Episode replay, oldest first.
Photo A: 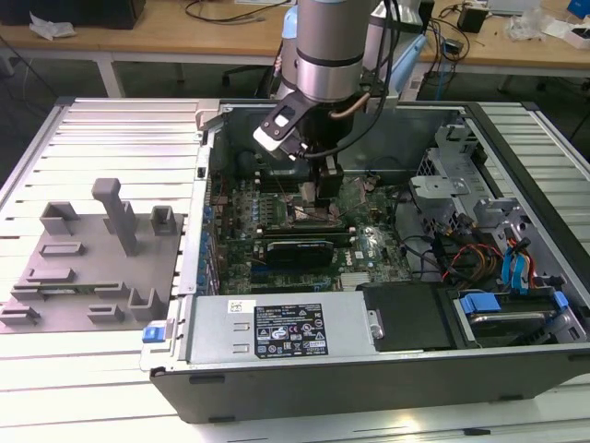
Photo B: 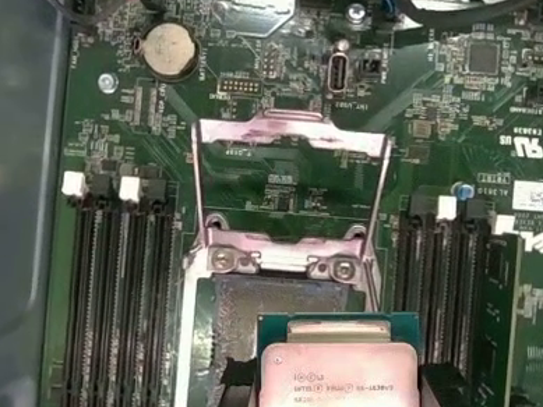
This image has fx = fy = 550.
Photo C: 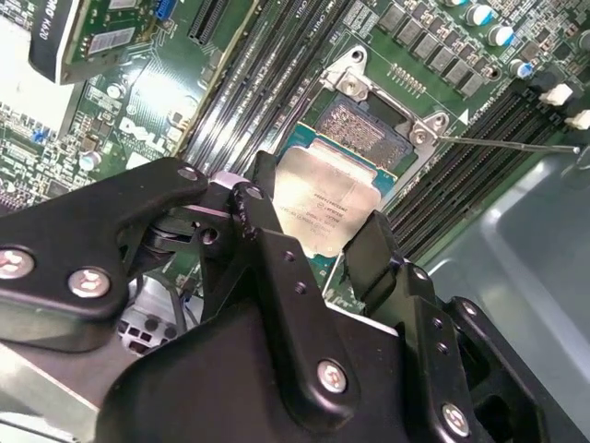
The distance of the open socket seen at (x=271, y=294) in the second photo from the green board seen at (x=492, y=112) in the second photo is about 113 mm.
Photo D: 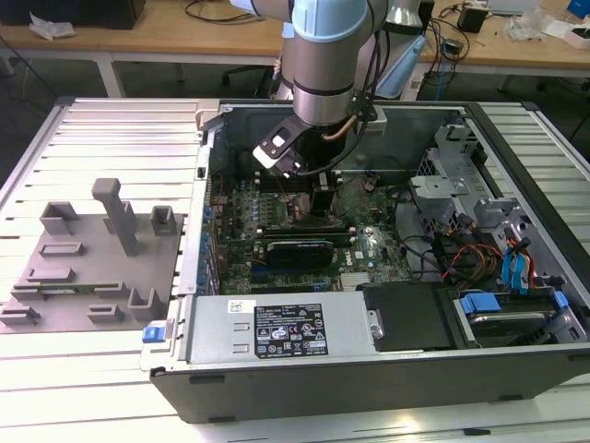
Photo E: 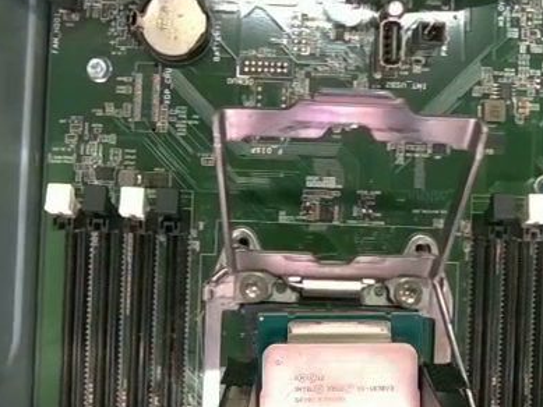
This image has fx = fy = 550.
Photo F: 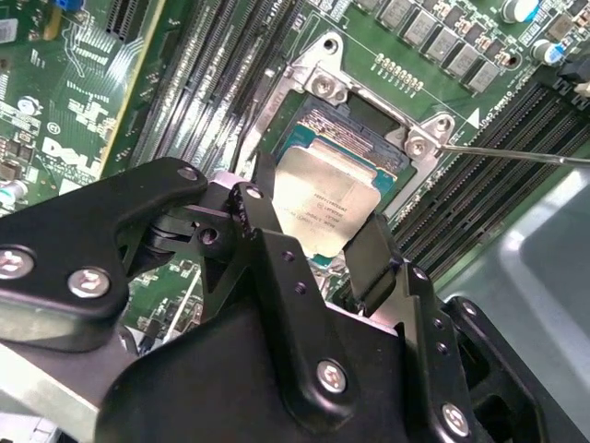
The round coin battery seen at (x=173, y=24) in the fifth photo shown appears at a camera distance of 168 mm.
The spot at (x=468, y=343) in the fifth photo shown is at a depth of 171 mm.
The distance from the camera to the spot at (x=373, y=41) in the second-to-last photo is 171 mm.
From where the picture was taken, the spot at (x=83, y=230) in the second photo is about 220 mm away.
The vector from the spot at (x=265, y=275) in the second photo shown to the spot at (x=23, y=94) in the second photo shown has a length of 109 mm.
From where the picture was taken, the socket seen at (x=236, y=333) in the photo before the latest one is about 175 mm away.
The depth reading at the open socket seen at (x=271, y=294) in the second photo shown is 215 mm.
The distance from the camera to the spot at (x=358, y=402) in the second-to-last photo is 145 mm.
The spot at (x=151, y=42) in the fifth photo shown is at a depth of 169 mm.
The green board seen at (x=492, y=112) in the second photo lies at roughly 213 mm from the camera.
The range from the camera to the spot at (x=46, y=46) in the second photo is 208 mm.
